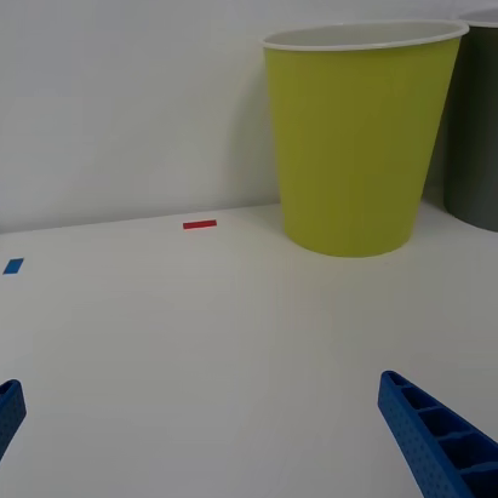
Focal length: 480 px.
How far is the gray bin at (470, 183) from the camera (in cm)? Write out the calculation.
Real size ≈ 25.3 cm
Edge pixels: (470, 13), (470, 223)
Size in pixels = 223 - 13 = 210 px
Depth = focal length × real size / size in pixels = 480 × 25.3 / 210 = 57.8 cm
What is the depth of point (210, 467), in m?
0.316
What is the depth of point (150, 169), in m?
0.659
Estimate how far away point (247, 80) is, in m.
0.607
